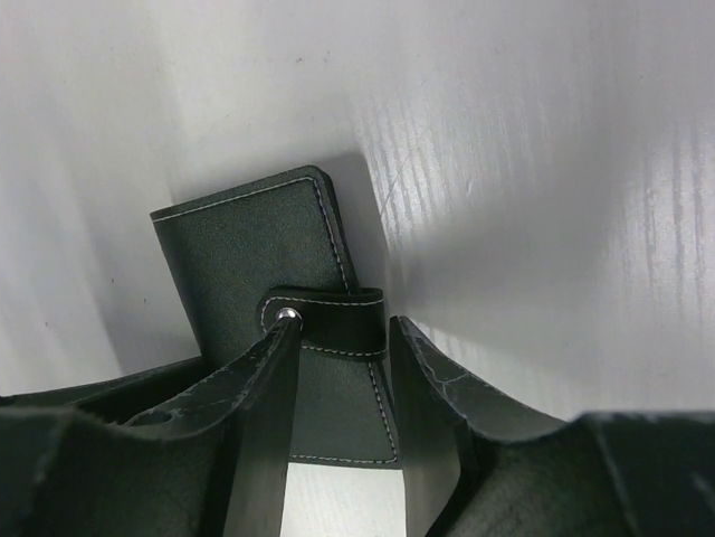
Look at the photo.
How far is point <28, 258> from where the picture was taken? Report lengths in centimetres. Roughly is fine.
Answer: 24 centimetres.
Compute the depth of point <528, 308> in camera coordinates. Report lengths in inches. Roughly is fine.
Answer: 6 inches.
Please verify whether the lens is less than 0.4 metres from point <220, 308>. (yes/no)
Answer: Yes.
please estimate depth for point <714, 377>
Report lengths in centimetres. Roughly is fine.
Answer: 13 centimetres.
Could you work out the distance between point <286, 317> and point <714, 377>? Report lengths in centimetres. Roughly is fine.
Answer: 12 centimetres.
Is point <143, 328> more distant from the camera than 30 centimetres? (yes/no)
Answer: No.
